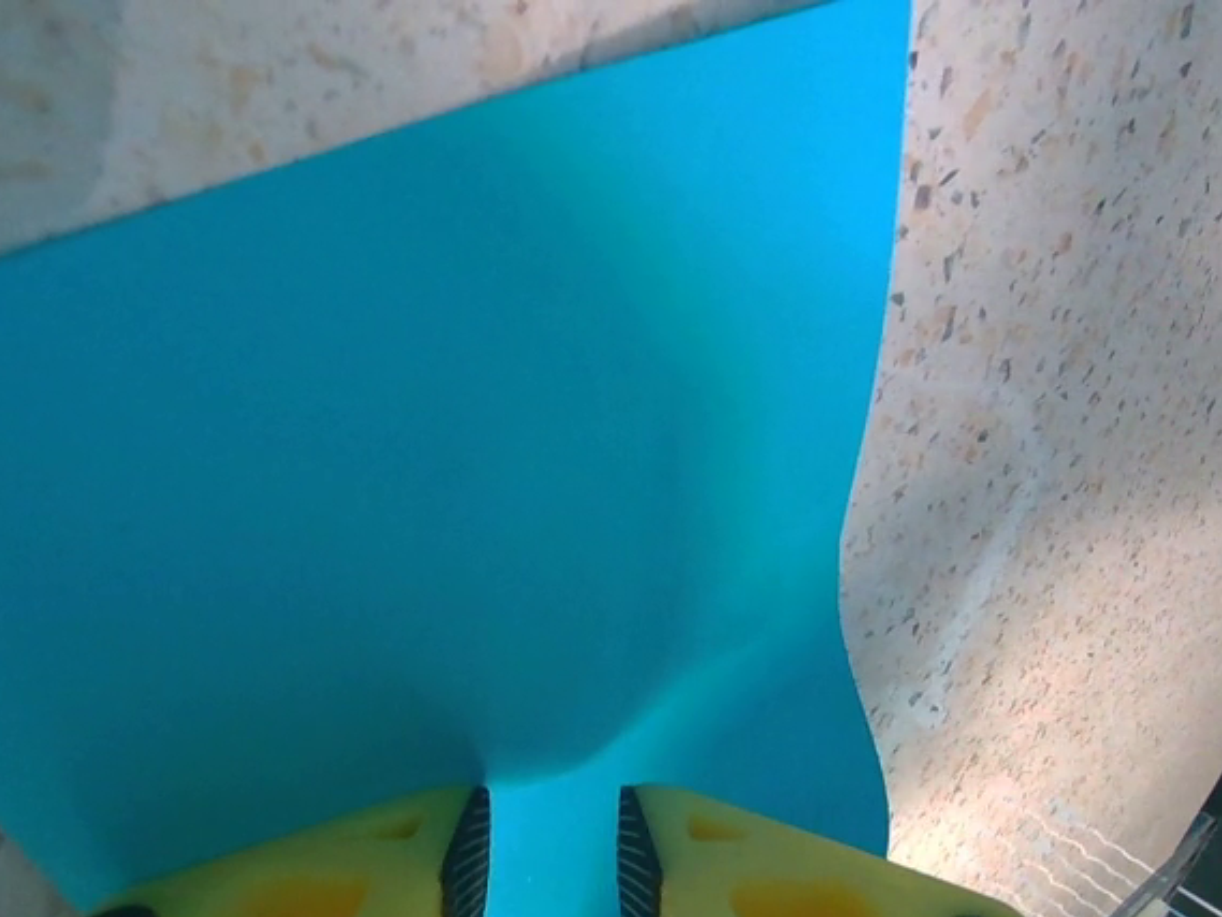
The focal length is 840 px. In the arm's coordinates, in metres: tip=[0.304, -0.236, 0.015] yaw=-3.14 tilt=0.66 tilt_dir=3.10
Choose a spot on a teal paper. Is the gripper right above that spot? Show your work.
Teal paper: pixel (413, 460)
Where the gripper would land: (522, 792)
Gap right in the picture ≈ -0.010 m
Gap up in the picture ≈ 0.046 m
Picture right, in the arm's axes = (cos(yaw), sin(yaw)) = (cos(-3.14), sin(-3.14)) = (-1.000, -0.002)
Picture up, in the arm's axes = (-sin(yaw), cos(yaw)) = (0.002, -1.000)
Move = gap right * picture right + gap up * picture up = -0.010 * (-1.000, -0.002) + 0.046 * (0.002, -1.000) = (0.010, -0.046) m
Goal = tip + move = (0.304, -0.236) + (0.010, -0.046) = (0.314, -0.282) m
Distance to move = sqrt(0.010^2 + (-0.046)^2) = 0.047 m
Lined up (within 0.02 m)? 0.047 >= 0.02, so no
